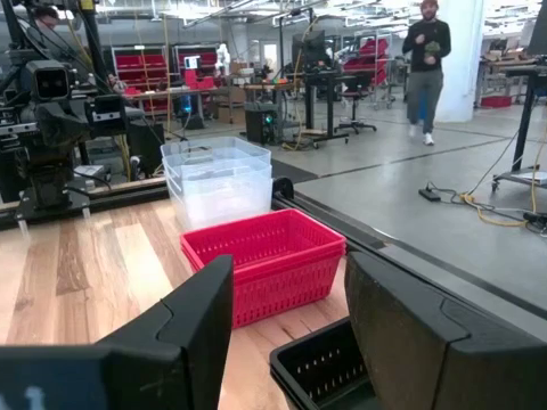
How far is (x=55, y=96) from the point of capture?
52.5 centimetres

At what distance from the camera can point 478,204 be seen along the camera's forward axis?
300.1 cm

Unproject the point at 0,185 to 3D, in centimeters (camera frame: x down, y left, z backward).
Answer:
(-5.5, 74.5, -96.9)

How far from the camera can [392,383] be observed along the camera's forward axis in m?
0.09

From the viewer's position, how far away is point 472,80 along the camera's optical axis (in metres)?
5.08

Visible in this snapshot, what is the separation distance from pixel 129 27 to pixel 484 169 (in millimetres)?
4153

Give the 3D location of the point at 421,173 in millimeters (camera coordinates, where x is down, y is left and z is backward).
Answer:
(-318, -1497, -3853)

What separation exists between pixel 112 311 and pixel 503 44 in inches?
234.91

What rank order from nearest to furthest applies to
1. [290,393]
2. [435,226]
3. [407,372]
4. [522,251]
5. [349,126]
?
1. [407,372]
2. [290,393]
3. [522,251]
4. [435,226]
5. [349,126]

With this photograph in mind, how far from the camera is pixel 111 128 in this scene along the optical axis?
1.893 feet

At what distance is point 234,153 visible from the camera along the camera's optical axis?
2.310 ft

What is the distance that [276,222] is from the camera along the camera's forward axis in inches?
18.45

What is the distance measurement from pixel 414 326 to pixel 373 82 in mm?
5885

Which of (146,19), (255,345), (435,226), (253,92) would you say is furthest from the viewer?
(253,92)

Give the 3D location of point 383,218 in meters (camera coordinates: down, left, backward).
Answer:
(0.101, -0.836, -2.879)

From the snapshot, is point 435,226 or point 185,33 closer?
point 435,226

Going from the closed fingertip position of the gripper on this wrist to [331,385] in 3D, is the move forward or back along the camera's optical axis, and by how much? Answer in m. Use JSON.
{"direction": "forward", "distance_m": 0.165}

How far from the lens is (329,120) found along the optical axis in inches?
211.74

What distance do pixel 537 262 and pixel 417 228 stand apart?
718mm

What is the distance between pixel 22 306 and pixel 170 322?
1.496ft

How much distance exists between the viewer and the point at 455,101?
5239 mm

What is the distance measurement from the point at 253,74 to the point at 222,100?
56.6 centimetres

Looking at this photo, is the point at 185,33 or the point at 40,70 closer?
the point at 40,70

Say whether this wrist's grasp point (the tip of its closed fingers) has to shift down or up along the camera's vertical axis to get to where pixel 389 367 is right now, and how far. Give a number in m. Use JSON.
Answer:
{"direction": "down", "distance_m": 0.018}

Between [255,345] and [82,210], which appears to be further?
[82,210]

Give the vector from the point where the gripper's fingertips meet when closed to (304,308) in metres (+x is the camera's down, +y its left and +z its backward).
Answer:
(0.091, -0.028, -0.291)

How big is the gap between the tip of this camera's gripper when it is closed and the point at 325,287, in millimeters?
308
